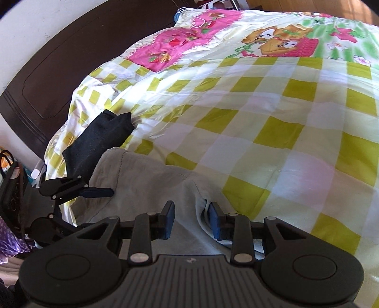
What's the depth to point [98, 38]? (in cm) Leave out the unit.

75.2

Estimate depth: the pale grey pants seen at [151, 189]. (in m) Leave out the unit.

0.210

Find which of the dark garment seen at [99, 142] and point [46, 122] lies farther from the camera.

point [46, 122]

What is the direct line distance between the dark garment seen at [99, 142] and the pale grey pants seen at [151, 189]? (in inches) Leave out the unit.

10.9

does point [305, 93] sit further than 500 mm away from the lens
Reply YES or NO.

NO

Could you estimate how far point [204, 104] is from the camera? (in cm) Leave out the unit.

32.6

